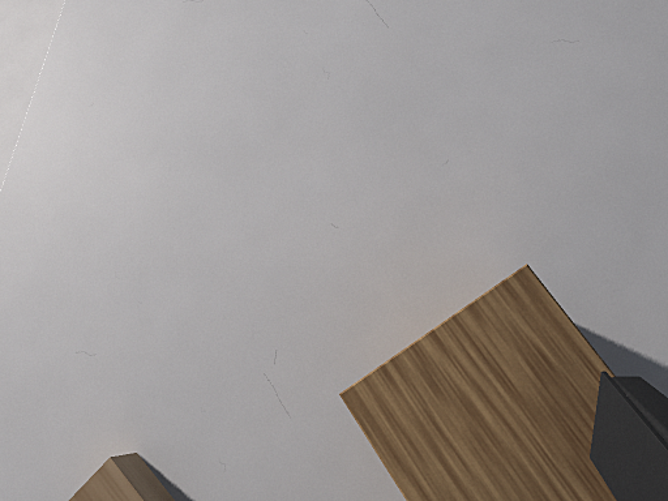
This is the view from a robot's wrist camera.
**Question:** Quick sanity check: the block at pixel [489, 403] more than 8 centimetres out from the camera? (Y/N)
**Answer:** Y

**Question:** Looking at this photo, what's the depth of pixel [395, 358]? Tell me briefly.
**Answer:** Somewhere near 17.4 centimetres.

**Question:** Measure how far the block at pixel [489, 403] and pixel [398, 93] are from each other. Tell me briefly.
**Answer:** I'd say 13.6 centimetres.

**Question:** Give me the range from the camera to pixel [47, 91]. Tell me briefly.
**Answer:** I'd say 29.3 centimetres.

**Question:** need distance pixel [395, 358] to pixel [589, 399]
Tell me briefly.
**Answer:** 4.9 centimetres

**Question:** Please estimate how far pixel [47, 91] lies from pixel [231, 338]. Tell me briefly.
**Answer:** Around 14.5 centimetres.

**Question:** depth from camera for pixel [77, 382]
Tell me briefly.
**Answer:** About 26.0 centimetres.

